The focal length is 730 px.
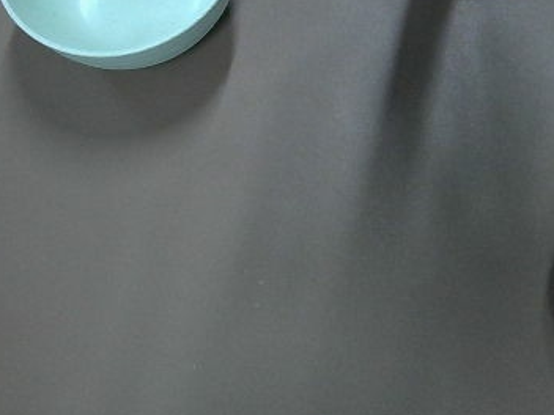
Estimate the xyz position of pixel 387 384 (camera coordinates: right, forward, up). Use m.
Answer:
(0.055, 0.360, -0.087)

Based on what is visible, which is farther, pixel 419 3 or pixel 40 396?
pixel 419 3

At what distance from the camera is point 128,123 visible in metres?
0.41

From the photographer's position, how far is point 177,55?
42.2cm

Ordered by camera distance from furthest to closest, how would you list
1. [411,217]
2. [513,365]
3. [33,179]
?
1. [33,179]
2. [411,217]
3. [513,365]

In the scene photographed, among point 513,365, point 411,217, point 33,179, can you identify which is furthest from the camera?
point 33,179

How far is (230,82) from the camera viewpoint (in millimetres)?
414

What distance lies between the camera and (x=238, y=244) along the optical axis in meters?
0.39

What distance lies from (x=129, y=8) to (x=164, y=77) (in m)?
0.05

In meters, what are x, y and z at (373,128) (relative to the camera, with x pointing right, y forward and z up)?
(0.053, 0.398, 0.044)

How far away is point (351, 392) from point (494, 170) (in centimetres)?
13.8

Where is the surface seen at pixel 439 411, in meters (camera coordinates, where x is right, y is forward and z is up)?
(0.079, 0.355, -0.098)

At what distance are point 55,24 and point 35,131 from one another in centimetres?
6.2

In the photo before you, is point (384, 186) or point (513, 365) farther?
point (384, 186)

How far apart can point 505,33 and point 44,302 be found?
0.29 metres

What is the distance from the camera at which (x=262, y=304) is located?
37.7 centimetres

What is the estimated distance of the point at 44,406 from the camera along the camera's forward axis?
374mm

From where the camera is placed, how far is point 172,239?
0.39 meters

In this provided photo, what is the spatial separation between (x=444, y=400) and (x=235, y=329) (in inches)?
4.29

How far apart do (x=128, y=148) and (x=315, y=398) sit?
0.558ft

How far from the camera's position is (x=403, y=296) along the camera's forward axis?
371mm

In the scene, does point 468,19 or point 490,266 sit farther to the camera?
point 468,19

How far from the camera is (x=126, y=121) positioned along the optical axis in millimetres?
414
